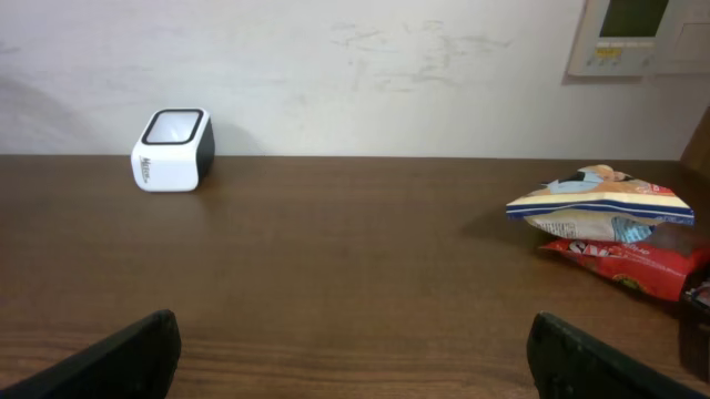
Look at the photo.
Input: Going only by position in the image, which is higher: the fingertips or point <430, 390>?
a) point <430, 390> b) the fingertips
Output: b) the fingertips
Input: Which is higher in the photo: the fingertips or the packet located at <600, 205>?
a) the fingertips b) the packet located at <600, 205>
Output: b) the packet located at <600, 205>
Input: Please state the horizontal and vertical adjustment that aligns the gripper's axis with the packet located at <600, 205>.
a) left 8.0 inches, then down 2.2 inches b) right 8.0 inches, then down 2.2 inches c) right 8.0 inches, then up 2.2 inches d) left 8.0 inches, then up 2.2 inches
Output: b) right 8.0 inches, then down 2.2 inches
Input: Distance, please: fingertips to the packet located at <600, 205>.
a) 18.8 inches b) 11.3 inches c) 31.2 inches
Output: b) 11.3 inches
